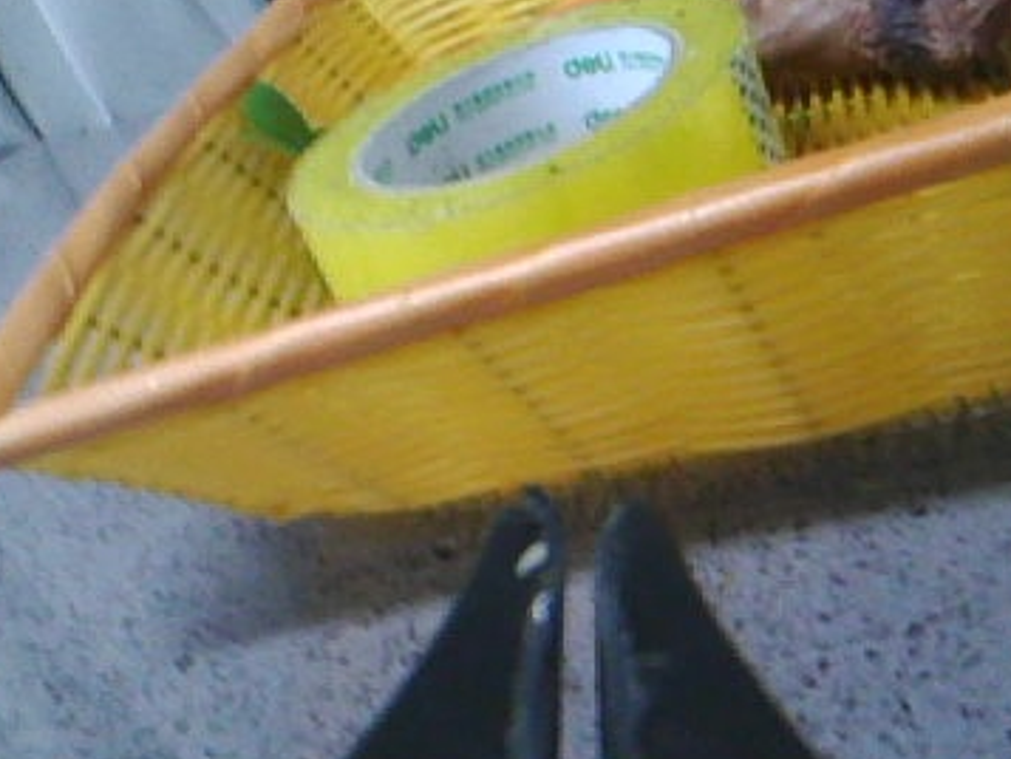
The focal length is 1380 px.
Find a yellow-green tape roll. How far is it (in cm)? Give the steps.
Pixel: (672, 111)
Edges: (292, 217), (753, 60)
Span in pixels = sqrt((753 - 292)**2 + (217 - 60)**2) = 487 px
True span ~ 10.5 cm
Depth = focal length * true span / span in pixels = 1380 * 10.5 / 487 = 29.8 cm
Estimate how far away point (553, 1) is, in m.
0.464
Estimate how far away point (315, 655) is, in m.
0.266
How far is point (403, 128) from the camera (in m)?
0.344
